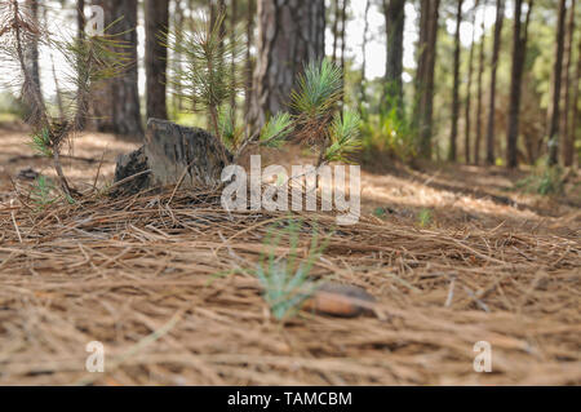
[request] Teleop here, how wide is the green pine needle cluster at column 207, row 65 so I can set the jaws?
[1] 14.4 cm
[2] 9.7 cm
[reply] [1] 14.4 cm
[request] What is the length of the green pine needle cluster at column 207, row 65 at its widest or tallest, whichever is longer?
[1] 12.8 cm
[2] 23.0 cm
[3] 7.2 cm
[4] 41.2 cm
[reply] [2] 23.0 cm
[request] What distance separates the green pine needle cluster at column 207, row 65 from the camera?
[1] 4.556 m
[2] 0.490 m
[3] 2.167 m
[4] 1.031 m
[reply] [4] 1.031 m
